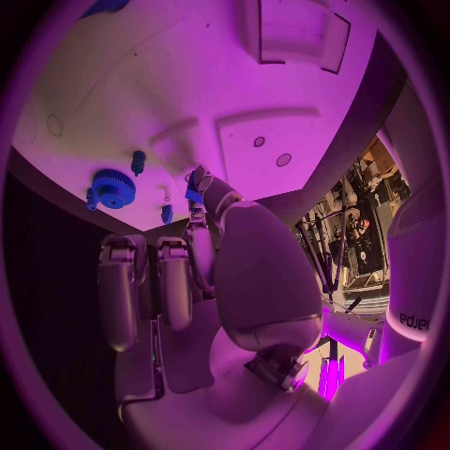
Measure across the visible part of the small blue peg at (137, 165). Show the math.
Real size ≈ 2.2 cm
Opposite edges: (135, 175), (140, 151)
Size in the image = sqrt((140 - 135)^2 + (175 - 151)^2) = 25 px
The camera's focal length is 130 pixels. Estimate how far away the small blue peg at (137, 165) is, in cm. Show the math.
Distance = focal length * real size / size in the image = 130 * 2.2 / 25 = 11.4 cm
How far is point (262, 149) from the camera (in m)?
0.130
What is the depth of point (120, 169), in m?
0.117
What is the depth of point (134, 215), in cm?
21.5
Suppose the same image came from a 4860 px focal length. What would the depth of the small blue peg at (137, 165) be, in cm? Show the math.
Distance = focal length * real size / size in the image = 4860 * 2.2 / 25 = 427.7 cm
